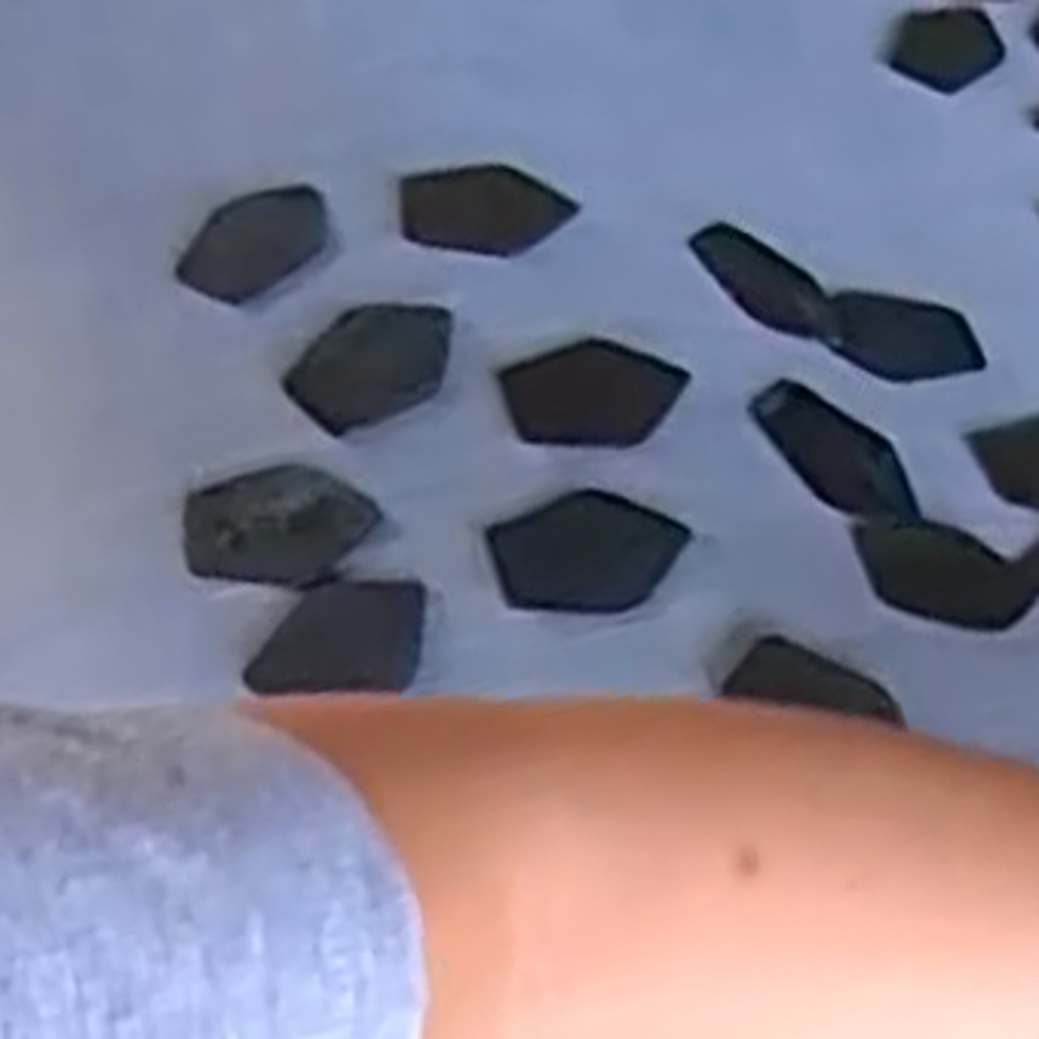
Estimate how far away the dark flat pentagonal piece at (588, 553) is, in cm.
55.8
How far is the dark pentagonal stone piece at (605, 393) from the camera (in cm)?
59.1
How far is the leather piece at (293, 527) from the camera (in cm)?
57.0
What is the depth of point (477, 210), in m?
0.63
